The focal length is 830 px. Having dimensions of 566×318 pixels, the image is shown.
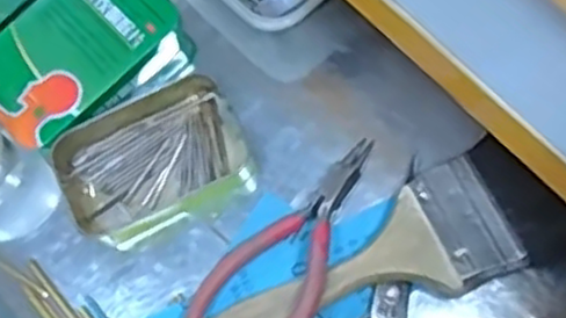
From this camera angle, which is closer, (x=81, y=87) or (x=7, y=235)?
(x=81, y=87)

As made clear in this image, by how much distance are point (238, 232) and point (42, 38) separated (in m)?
0.146

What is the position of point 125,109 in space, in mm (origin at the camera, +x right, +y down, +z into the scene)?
(-83, -26, 436)

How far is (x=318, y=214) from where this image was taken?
1.317 ft

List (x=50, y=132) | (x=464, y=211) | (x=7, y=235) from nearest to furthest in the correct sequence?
(x=464, y=211) → (x=50, y=132) → (x=7, y=235)

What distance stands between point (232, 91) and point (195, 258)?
9.1cm

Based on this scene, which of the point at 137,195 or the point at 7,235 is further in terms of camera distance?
the point at 7,235

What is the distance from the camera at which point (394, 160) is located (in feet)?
1.386

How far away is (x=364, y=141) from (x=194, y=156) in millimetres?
89

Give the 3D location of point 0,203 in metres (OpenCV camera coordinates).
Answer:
(-0.155, 0.025, 0.451)

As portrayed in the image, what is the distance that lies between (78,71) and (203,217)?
0.100m

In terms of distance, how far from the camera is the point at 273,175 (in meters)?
0.429

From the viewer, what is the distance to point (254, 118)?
1.436 feet

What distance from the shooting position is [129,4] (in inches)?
17.17

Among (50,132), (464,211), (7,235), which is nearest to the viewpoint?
(464,211)

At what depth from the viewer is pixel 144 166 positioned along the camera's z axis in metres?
0.434

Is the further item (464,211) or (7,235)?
(7,235)

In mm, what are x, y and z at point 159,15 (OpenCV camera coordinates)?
(-65, -75, 432)

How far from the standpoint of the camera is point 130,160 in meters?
0.435

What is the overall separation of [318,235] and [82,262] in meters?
0.125

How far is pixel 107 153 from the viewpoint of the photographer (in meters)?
0.436

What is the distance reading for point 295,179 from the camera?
0.425m

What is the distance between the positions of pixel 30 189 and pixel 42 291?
7.5 centimetres
